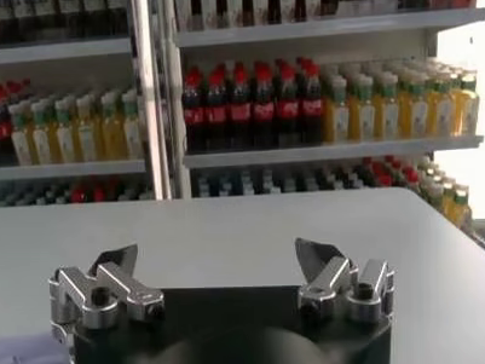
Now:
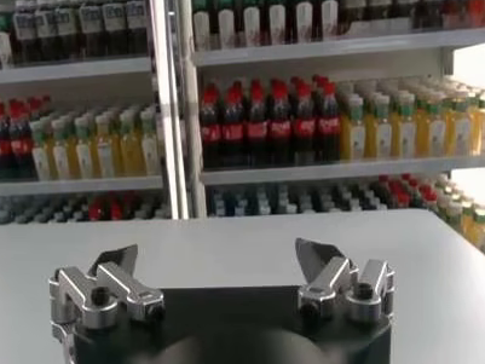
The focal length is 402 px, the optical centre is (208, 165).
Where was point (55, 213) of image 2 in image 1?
[37, 198]
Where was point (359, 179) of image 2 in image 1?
[343, 161]
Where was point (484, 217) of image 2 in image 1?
[464, 197]
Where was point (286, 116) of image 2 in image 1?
[269, 98]
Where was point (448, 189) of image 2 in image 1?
[430, 170]
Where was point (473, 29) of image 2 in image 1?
[456, 10]
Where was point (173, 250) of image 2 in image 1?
[151, 231]
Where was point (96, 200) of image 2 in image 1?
[78, 185]
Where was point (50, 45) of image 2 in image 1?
[27, 25]
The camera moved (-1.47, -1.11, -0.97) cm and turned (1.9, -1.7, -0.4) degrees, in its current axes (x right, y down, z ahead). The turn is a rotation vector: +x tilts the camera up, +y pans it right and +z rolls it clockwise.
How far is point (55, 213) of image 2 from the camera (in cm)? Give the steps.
In image 1: (37, 198)
Lens distortion: small
Without the rotation = (37, 198) rotated by (-1.9, 1.7, 0.4) degrees = (50, 210)
Shift in x = 50 - 55 = -5 px, too small to triangulate
Depth: about 145.4 cm
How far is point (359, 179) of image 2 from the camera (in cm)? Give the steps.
In image 1: (343, 161)
Lens distortion: small
Without the rotation = (343, 161) rotated by (-1.9, 1.7, 0.4) degrees = (356, 175)
Shift in y = 175 - 179 = -4 px, too small to triangulate
Depth: about 141.8 cm
